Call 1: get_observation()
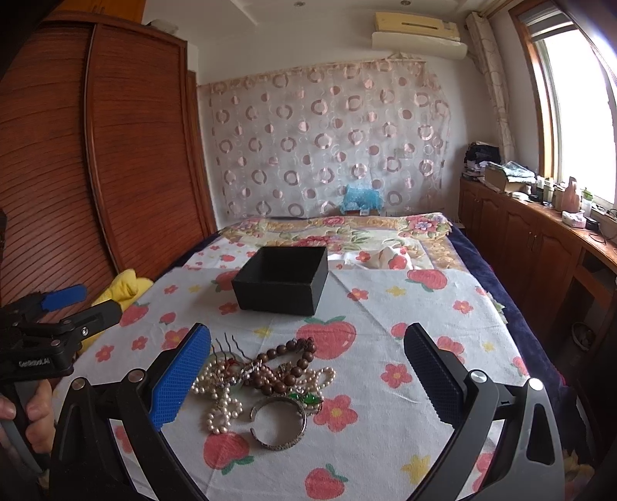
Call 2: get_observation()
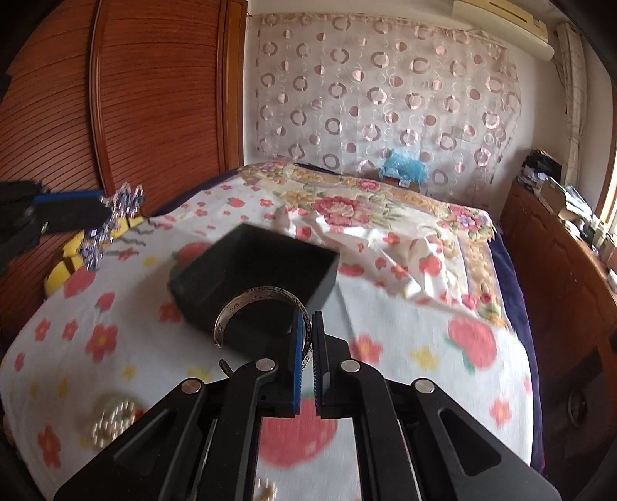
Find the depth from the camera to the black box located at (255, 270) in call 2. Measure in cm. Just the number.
29.4
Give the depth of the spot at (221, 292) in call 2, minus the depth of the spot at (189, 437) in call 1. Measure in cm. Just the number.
9.3
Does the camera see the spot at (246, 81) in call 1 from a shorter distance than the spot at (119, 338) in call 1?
no
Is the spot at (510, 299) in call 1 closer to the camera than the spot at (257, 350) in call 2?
no
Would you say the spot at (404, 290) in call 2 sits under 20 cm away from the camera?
no
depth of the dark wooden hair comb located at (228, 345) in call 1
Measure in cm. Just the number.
30.4
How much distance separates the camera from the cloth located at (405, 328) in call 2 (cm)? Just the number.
24.0
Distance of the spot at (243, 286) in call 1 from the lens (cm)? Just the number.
35.0
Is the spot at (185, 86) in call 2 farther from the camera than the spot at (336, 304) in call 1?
yes
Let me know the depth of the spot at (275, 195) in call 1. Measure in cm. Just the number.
224.6
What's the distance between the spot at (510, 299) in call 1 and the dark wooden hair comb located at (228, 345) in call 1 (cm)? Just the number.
96.1
